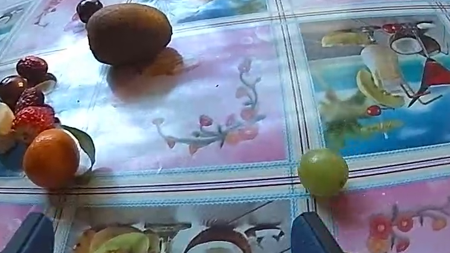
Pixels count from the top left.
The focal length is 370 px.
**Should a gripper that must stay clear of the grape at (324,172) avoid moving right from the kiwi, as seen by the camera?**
yes

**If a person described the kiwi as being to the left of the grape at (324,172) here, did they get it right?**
yes

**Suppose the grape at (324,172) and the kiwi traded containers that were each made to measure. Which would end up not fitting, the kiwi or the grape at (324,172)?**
the kiwi

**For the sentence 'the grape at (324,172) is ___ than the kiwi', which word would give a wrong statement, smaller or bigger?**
bigger

